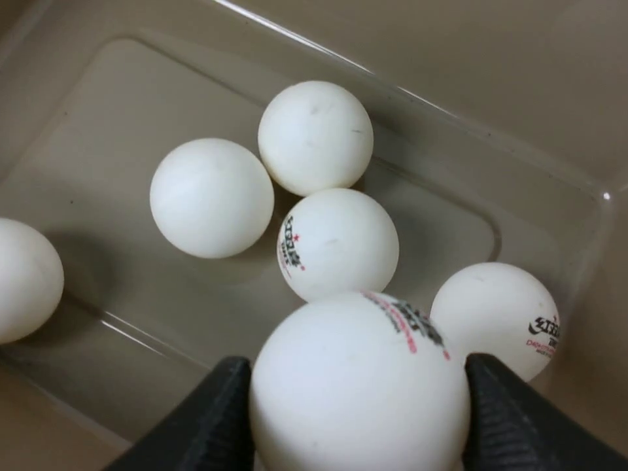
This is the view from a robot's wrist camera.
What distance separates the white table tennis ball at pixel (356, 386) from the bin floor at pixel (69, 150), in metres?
0.174
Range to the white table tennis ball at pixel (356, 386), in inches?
3.7
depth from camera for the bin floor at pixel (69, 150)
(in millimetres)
226
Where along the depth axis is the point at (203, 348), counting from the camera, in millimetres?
205
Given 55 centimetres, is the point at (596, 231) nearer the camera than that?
yep
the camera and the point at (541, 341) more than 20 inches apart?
nope
